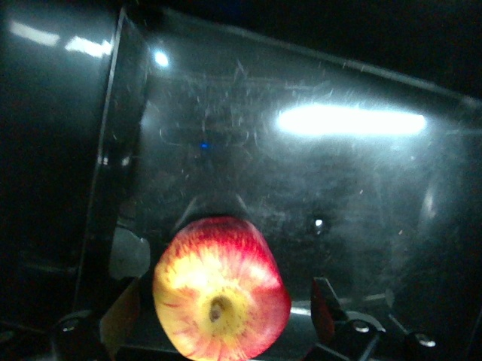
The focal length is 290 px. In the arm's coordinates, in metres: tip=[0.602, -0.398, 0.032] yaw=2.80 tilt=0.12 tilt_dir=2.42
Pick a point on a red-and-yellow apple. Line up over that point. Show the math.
Red-and-yellow apple: pixel (222, 289)
Where the gripper would land: (225, 293)
Offset right in the picture ≈ -0.002 m
Offset up in the picture ≈ 0.020 m
Picture right, in the arm's axes = (cos(yaw), sin(yaw)) = (cos(2.80), sin(2.80)) = (-0.942, 0.335)
Picture up, in the arm's axes = (-sin(yaw), cos(yaw)) = (-0.335, -0.942)
Move = offset right × picture right + offset up × picture up = -0.002 × (-0.942, 0.335) + 0.020 × (-0.335, -0.942) = (-0.005, -0.020) m
New position = tip + move = (0.602, -0.398) + (-0.005, -0.020) = (0.597, -0.418) m
Length of the move = √((-0.005)² + (-0.020)²) = 0.021 m
Lined up already (within 0.02 m)? 0.021 ≥ 0.02, so no
